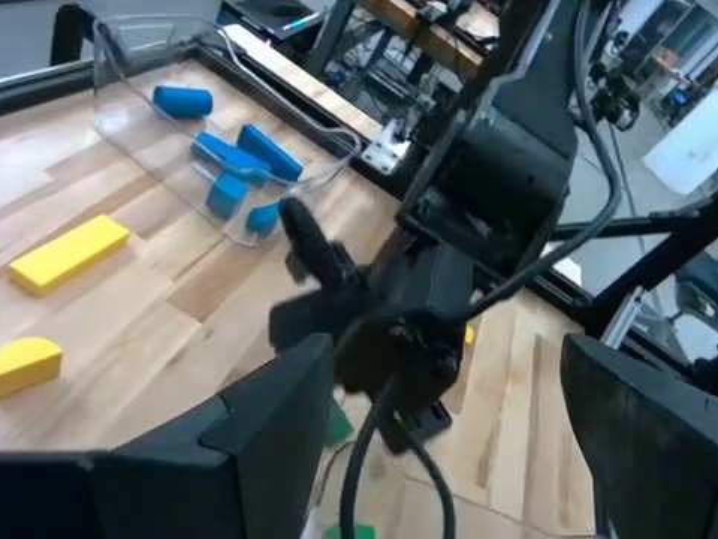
Q1. Taking the spot at 192,351 as the reference, how far behind it is the spot at 395,23 in depth?
A1. about 116.7 cm

Q2. distance camera the spot at 397,446
A2. about 31.7 cm

Q3. What's the depth to the spot at 639,382?
A3. about 7.6 cm

Q4. What distance separates the spot at 234,165 from the camera?
A4. about 54.9 cm

Q5. Give me the direct distance from the spot at 234,165 to the spot at 445,36.
A5. about 128.2 cm

Q6. What depth does the camera see the spot at 145,114 at?
A6. about 58.2 cm

